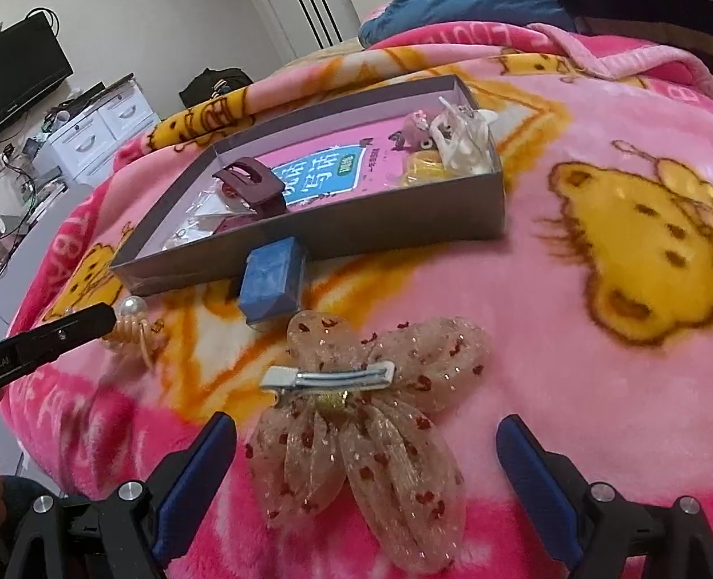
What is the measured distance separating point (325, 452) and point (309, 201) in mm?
202

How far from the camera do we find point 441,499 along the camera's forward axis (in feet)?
0.28

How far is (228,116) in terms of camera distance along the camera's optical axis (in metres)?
0.49

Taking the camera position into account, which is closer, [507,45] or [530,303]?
[530,303]

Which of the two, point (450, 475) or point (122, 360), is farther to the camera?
point (122, 360)

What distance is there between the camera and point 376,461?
0.299ft

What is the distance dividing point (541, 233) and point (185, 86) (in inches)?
98.53

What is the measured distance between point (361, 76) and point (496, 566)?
549 millimetres

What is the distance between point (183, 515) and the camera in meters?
0.07

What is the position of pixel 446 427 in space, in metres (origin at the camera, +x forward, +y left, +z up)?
(0.116, -0.032, -0.049)

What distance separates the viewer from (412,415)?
3.99 inches

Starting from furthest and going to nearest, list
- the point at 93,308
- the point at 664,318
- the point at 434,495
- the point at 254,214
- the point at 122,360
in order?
the point at 254,214, the point at 122,360, the point at 93,308, the point at 664,318, the point at 434,495

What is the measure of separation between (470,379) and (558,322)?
4.7 cm

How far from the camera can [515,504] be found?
8.9cm

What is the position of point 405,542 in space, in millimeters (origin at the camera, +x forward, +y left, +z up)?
(83, -14, -74)

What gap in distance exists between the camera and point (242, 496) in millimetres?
126

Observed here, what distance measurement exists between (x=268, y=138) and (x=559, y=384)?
38.9cm

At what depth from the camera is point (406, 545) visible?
82 mm

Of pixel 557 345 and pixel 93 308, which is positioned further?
pixel 93 308

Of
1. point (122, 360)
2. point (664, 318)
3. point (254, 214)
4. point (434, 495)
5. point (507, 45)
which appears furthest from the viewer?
point (507, 45)

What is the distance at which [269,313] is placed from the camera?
0.556 ft

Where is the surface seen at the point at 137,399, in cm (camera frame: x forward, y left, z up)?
(18.3, 14.0, -6.6)

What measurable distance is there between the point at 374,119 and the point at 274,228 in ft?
0.75
